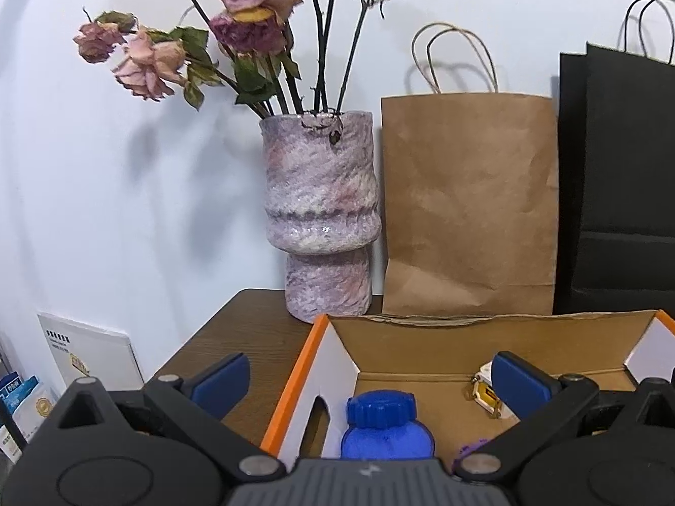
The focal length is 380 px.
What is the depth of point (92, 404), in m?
0.072
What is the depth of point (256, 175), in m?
0.510
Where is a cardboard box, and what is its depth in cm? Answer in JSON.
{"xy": [431, 359], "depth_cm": 32.9}
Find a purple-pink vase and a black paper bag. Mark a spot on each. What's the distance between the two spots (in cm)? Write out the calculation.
Purple-pink vase: pixel (321, 180), depth: about 36.6 cm
Black paper bag: pixel (653, 137), depth: about 30.1 cm
Offset across the image: about 35.0 cm
Depth offset = 36.6 - 30.1 = 6.5 cm
Distance = sqrt(offset across the image^2 + depth offset^2) = sqrt(35.0^2 + 6.5^2) = 35.6 cm
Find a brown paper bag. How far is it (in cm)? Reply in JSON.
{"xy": [470, 164], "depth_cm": 39.5}
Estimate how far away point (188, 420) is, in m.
0.071
